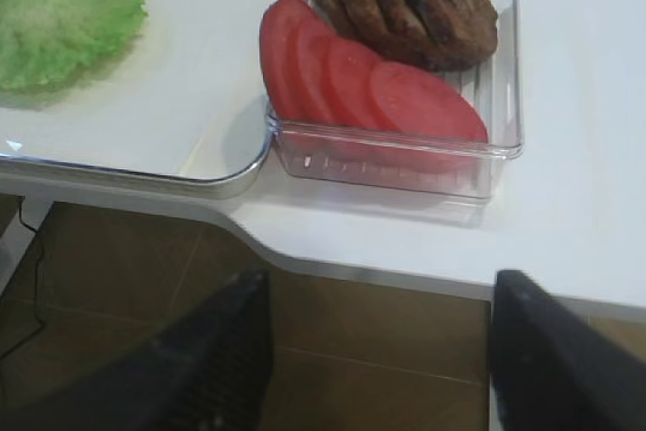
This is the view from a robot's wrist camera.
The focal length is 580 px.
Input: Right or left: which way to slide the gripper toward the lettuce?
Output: left
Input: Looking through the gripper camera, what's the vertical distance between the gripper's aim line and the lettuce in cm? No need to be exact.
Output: 3 centimeters up
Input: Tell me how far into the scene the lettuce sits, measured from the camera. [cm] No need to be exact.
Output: 37 centimeters
